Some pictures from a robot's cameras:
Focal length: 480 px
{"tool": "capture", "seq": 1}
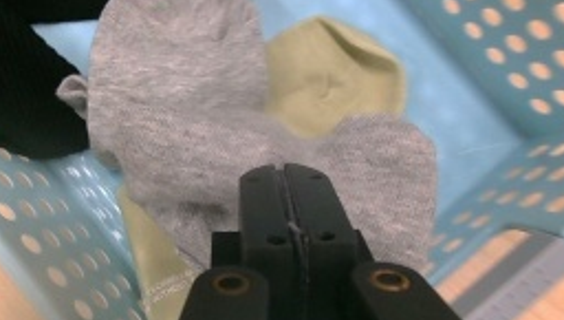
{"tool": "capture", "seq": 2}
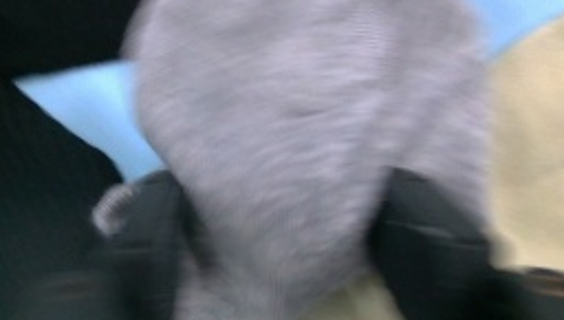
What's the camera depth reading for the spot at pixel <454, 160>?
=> roughly 8.9 cm
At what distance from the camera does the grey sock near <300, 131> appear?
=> roughly 8.2 cm
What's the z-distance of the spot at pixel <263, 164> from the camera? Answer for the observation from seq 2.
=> roughly 8.1 cm
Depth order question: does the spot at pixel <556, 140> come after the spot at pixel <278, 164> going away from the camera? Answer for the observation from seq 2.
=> yes
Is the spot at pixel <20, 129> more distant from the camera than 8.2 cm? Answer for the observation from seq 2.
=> yes
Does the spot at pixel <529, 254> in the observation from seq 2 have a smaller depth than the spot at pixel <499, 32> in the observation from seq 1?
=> yes
